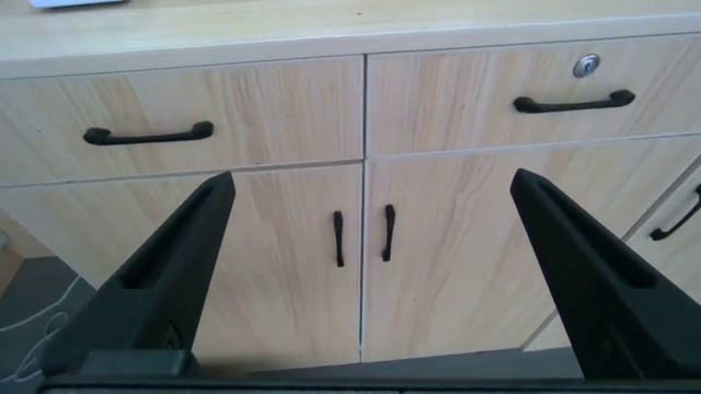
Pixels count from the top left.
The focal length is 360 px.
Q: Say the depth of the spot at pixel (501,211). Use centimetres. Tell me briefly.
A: The camera sees the spot at pixel (501,211) at a depth of 58.5 centimetres.
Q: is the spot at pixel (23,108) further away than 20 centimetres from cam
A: yes
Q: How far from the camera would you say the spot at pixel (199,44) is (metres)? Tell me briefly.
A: The range from the camera to the spot at pixel (199,44) is 0.320 metres.
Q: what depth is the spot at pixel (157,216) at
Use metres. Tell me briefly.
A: From where the picture was taken, the spot at pixel (157,216) is about 0.494 metres away.
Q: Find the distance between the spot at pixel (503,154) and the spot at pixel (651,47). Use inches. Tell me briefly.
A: Between the spot at pixel (503,154) and the spot at pixel (651,47), the distance is 7.2 inches.
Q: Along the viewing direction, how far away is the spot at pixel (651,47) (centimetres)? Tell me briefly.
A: In this image, the depth of the spot at pixel (651,47) is roughly 36.8 centimetres.
